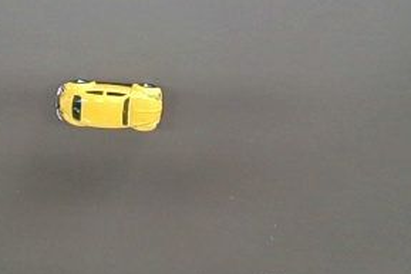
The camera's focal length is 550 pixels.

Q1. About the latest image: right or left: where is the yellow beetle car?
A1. Left.

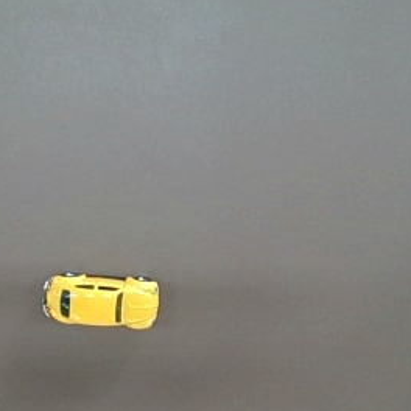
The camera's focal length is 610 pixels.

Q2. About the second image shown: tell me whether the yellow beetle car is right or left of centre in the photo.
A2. Left.

